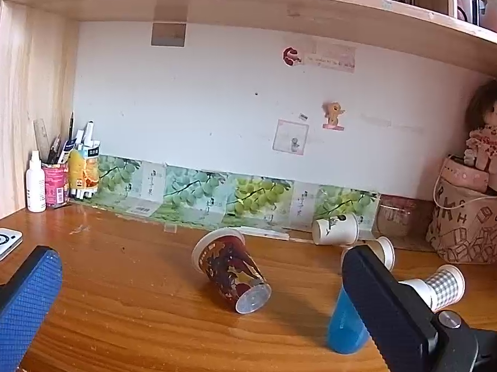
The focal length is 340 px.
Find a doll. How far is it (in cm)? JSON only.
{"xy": [484, 113], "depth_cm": 56.1}
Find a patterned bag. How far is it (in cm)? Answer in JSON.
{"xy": [469, 229], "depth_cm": 53.5}
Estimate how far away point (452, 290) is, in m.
0.378
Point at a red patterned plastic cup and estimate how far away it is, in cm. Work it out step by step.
Pixel: (220, 253)
Edge pixels: (212, 282), (253, 260)
Span in pixels = √((253 − 212)² + (282 − 260)²) = 47 px
Physical span ≈ 6.5 cm
Distance from the camera = focal length × physical span ÷ span in pixels = 340 × 6.5 ÷ 47 = 47.0 cm
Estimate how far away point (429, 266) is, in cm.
54.9
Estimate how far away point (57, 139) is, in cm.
74.5
